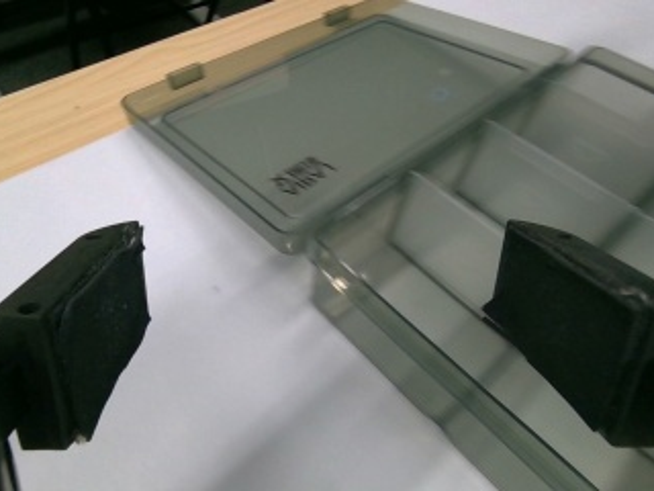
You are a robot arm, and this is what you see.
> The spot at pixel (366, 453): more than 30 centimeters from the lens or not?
nope
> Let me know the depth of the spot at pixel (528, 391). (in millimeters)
roughly 161 millimeters
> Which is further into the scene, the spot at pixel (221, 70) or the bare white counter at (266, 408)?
the spot at pixel (221, 70)
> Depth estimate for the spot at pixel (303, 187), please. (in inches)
roughly 7.5 inches
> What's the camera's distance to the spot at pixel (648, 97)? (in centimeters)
roughly 22.6 centimeters
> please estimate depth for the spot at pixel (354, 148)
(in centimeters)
roughly 23.1 centimeters
